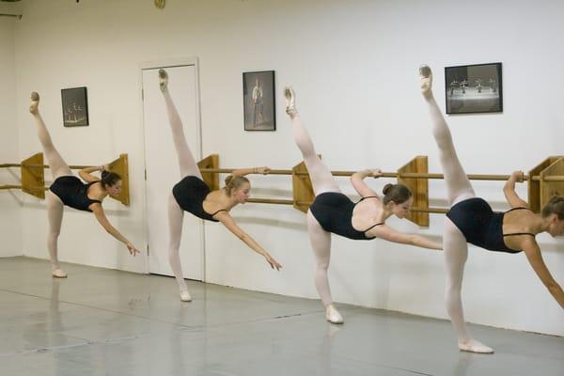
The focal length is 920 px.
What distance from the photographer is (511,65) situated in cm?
621

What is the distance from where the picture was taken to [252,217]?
8305 millimetres

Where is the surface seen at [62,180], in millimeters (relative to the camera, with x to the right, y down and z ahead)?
(-2148, -69, 8984)

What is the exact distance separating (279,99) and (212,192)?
1.05 m

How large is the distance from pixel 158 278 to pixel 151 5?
2.74 meters

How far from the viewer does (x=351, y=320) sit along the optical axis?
6770mm

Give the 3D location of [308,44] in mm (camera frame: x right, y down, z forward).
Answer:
(223, -1195, 7652)

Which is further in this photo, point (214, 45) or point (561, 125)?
point (214, 45)

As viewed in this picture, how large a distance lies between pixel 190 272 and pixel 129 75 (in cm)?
219

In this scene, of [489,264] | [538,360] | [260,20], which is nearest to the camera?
[538,360]

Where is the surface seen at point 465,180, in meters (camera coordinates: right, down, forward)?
(1.12, -0.04, 5.59)

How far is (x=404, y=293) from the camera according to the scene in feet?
22.9

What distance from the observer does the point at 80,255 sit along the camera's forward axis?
10.4m

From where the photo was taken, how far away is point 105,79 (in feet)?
32.5

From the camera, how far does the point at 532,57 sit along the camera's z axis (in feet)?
20.0

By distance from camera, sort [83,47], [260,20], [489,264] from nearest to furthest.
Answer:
[489,264] < [260,20] < [83,47]

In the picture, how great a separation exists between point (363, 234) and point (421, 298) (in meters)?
0.96

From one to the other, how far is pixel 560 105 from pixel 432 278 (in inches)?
63.4

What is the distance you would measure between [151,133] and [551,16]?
4.57 metres

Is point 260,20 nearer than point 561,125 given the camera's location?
No

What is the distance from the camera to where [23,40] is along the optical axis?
11.1m

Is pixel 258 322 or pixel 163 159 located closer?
pixel 258 322

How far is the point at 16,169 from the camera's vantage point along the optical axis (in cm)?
1112
